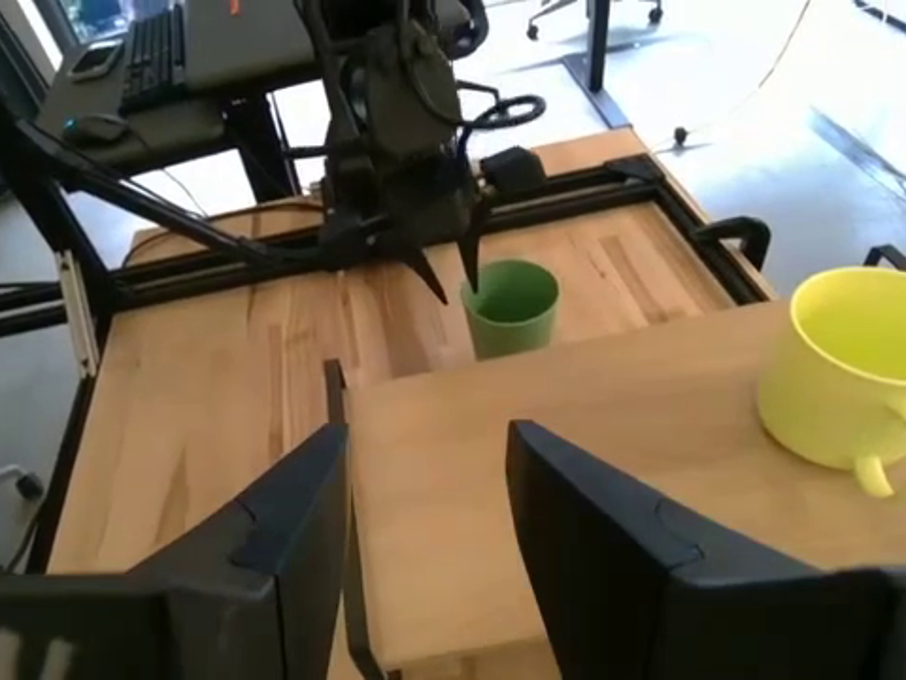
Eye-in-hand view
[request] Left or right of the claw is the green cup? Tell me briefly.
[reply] Confirmed: right.
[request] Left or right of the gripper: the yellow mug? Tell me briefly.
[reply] From what I can see, right.
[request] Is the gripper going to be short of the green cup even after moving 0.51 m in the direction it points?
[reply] no
